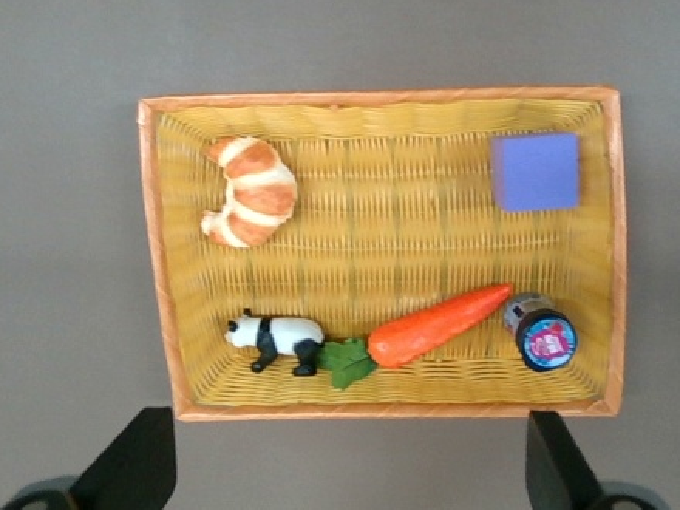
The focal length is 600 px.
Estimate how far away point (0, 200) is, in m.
0.57
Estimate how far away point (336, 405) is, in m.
0.54
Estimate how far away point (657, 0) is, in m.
0.53
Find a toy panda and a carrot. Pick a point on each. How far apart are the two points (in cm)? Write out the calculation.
Toy panda: pixel (275, 336), depth ≈ 55.4 cm
Carrot: pixel (405, 337), depth ≈ 54.6 cm
Offset across the image ≈ 12.0 cm
Depth offset = 55.4 − 54.6 = 0.8 cm
Distance = √(offset across the image² + depth offset²) = √(12.0² + 0.8²) = 12.0 cm
